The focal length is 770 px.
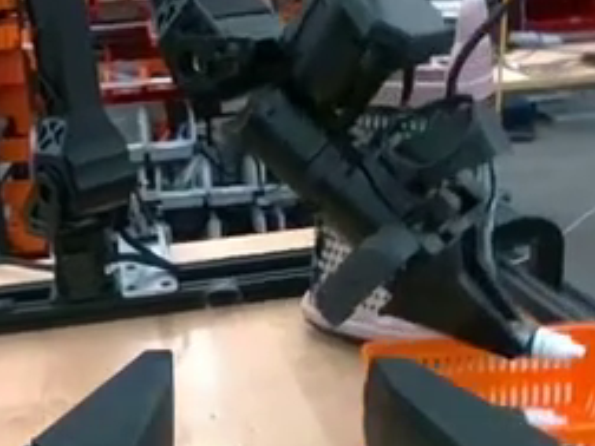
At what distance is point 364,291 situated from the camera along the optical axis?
39.8 cm

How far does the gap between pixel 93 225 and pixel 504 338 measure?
37.2 cm

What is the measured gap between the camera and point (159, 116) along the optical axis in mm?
2281

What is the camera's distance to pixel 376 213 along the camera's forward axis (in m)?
0.445

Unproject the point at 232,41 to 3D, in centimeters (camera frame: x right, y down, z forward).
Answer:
(-4.0, -10.7, 45.6)

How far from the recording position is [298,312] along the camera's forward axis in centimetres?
69.0

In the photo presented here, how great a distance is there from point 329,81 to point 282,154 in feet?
0.170

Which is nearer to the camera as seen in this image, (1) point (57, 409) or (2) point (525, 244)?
(1) point (57, 409)

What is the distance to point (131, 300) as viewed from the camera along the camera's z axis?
684 millimetres

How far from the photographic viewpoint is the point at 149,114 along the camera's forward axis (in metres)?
2.261

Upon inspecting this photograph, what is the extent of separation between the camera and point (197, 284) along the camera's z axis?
712 millimetres

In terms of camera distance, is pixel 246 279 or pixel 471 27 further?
pixel 246 279

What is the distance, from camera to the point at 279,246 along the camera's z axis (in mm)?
828

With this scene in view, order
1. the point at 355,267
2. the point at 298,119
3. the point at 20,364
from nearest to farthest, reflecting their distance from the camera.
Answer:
the point at 355,267
the point at 298,119
the point at 20,364

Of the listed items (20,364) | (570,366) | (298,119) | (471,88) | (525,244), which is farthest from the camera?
(525,244)

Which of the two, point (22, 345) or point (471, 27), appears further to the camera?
point (22, 345)

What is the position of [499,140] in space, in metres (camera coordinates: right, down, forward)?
(0.108, -0.045, 0.442)

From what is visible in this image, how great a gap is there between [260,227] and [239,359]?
71.15 inches

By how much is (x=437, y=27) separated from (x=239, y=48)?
112 millimetres

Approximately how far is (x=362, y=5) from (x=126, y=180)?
0.304m

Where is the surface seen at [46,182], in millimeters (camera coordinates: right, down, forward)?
(-212, -34, 622)

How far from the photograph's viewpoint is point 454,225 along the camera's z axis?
45.6cm

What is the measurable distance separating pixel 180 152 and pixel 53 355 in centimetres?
173.4
